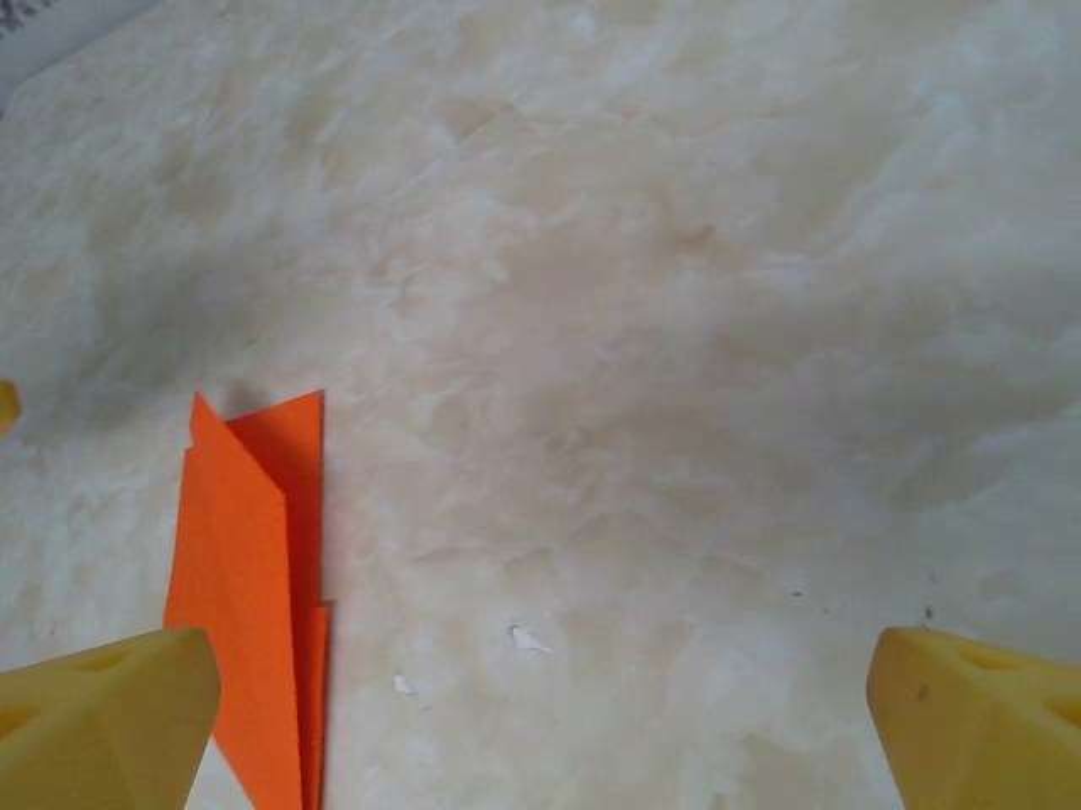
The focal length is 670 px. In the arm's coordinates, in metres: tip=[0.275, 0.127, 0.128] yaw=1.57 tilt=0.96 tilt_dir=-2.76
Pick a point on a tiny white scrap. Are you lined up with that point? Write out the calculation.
Tiny white scrap: pixel (527, 642)
Where the gripper would land if lowered straight down: (735, 682)
Gap right in the picture ≈ -0.066 m
Gap up in the picture ≈ 0.014 m
Picture right, in the arm's axes = (cos(yaw), sin(yaw)) = (cos(1.57), sin(1.57)) = (0.001, 1.000)
Picture up, in the arm's axes = (-sin(yaw), cos(yaw)) = (-1.000, 0.001)
Move = gap right × picture right + gap up × picture up = -0.066 × (0.001, 1.000) + 0.014 × (-1.000, 0.001) = (-0.014, -0.066) m
Goal = tip + move = (0.275, 0.127) + (-0.014, -0.066) = (0.261, 0.061) m
Distance to move = √((-0.014)² + (-0.066)²) = 0.067 m
Lined up (within 0.02 m)? 0.067 ≥ 0.02, so no
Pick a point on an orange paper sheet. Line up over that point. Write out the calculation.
Orange paper sheet: pixel (249, 522)
Where the gripper would land if lowered straight down: (735, 682)
Gap right in the picture ≈ -0.187 m
Gap up in the picture ≈ 0.065 m
Picture right, in the arm's axes = (cos(yaw), sin(yaw)) = (cos(1.57), sin(1.57)) = (0.001, 1.000)
Picture up, in the arm's axes = (-sin(yaw), cos(yaw)) = (-1.000, 0.001)
Move = gap right × picture right + gap up × picture up = -0.187 × (0.001, 1.000) + 0.065 × (-1.000, 0.001) = (-0.065, -0.187) m
Goal = tip + move = (0.275, 0.127) + (-0.065, -0.187) = (0.210, -0.060) m
Distance to move = √((-0.065)² + (-0.187)²) = 0.198 m
Already lined up (within 0.02 m)? 0.198 ≥ 0.02, so no
